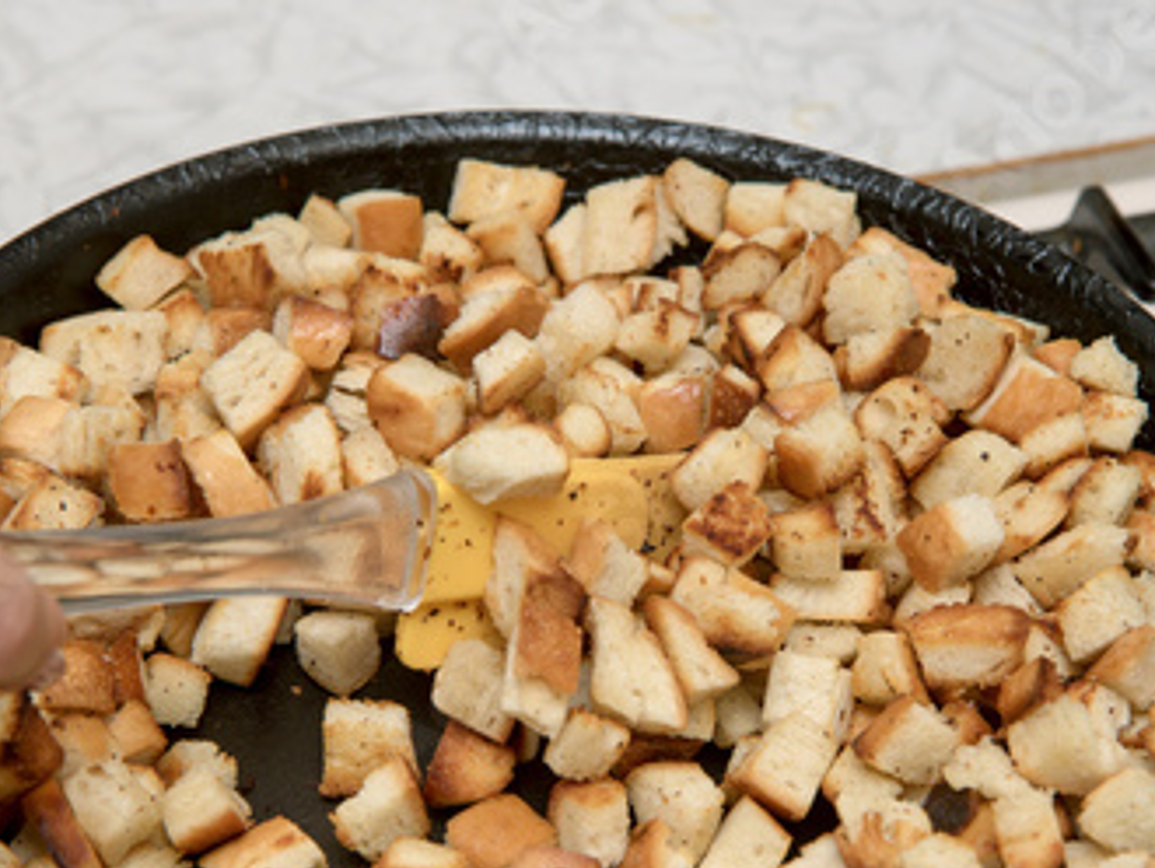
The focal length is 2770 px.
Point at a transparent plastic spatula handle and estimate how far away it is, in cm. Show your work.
Location: (250, 554)
Endpoints: (29, 572), (432, 537)
Size in pixels = √((432 - 29)² + (572 - 537)²) = 405 px
Physical size ≈ 7.0 cm
Depth = focal length · physical size / size in pixels = 2770 · 7.0 / 405 = 47.9 cm
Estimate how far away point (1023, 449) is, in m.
0.566
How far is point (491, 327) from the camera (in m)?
0.566
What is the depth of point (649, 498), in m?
0.551
